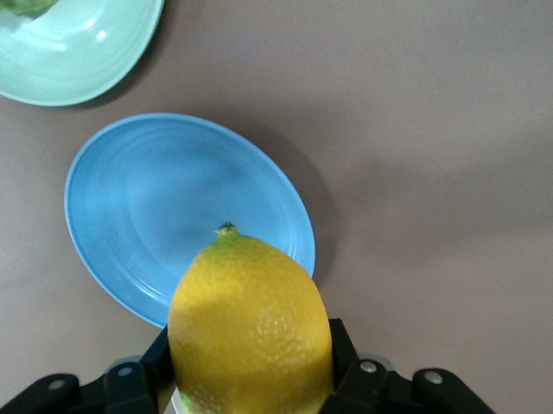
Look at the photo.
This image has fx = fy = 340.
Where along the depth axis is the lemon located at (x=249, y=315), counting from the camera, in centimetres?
The depth is 11.3 centimetres.

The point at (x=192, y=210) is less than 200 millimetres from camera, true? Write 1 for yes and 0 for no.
0

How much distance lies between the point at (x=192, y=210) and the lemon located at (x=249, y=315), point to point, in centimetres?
Approximately 17.4 centimetres.

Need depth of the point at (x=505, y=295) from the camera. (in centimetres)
The point at (x=505, y=295) sits about 24.8 centimetres away.

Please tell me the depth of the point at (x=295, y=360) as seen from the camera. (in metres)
The point at (x=295, y=360) sits about 0.112 metres away.

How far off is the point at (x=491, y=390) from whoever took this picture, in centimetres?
It's 29.1 centimetres away.

